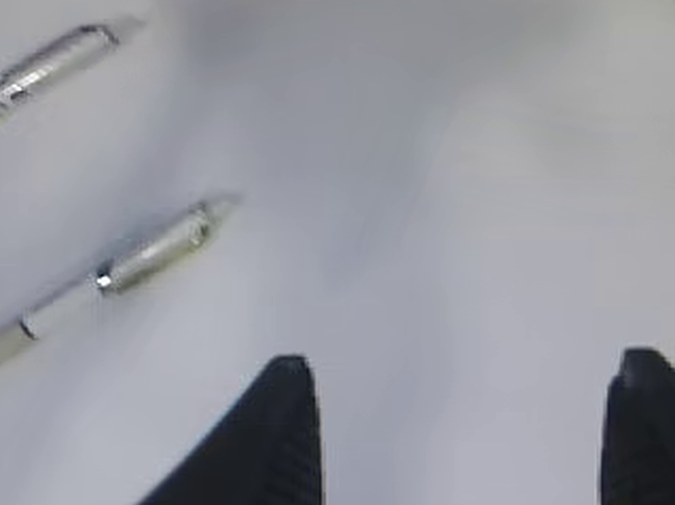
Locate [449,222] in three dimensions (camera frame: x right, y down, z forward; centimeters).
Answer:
(4.8, -1.2, 44.0)

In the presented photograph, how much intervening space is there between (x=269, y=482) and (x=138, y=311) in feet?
1.185

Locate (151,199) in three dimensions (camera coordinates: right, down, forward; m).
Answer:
(-0.078, -0.023, 0.455)

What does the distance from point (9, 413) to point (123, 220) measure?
8.8 centimetres

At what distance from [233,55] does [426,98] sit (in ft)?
0.285

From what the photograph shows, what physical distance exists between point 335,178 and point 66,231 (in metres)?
0.114

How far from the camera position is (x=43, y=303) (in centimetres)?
45.1

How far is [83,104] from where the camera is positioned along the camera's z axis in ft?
1.520

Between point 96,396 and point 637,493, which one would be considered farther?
point 96,396

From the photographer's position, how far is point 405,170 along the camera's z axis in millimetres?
445

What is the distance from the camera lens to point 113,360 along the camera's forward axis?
0.447 metres

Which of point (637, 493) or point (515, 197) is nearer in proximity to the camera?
point (637, 493)

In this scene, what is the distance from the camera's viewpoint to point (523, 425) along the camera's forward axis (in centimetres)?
42.6

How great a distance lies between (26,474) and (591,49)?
0.961 feet

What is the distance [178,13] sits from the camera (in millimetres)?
465

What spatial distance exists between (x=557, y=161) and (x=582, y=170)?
0.012 m

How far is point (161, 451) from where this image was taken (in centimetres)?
44.0

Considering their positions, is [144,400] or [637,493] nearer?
[637,493]

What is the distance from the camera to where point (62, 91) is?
0.465 metres

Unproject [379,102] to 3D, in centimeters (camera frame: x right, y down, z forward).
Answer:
(1.8, -6.6, 45.1)

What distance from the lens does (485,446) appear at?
1.400 ft
